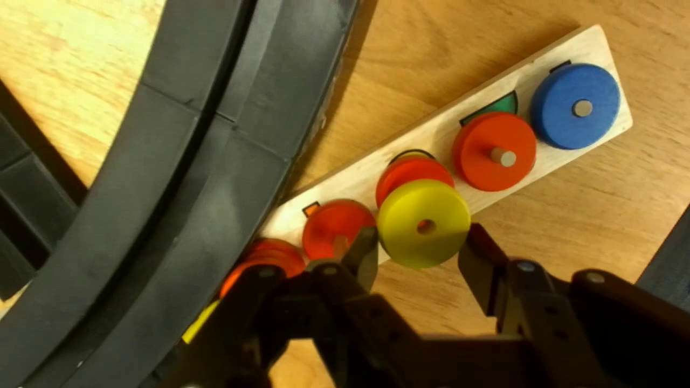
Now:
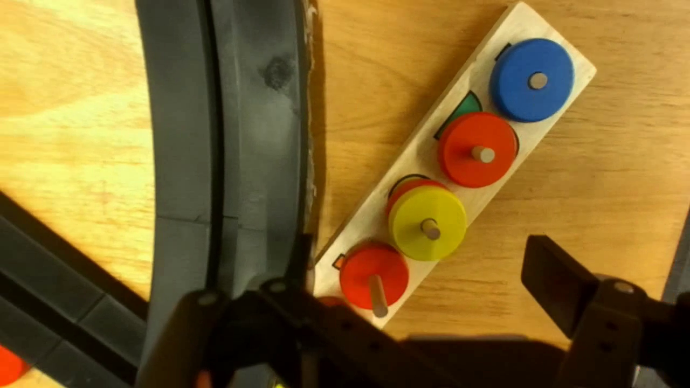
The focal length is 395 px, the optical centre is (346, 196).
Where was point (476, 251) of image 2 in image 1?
hidden
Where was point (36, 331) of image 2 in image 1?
out of view
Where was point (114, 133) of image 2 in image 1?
out of view
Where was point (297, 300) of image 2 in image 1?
on the gripper
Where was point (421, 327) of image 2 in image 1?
hidden
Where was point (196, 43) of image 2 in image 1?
out of view
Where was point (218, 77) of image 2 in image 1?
out of view
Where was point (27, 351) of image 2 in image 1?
out of view
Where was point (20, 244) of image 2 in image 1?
out of view
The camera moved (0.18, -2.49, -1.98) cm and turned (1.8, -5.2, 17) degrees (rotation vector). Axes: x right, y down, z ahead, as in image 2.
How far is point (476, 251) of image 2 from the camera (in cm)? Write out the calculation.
Same point in image 1: hidden, so can't triangulate
Depth ≈ 23.0 cm
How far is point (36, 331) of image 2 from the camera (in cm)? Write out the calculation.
Same point in image 1: out of view, so can't triangulate
Depth ≈ 21.3 cm
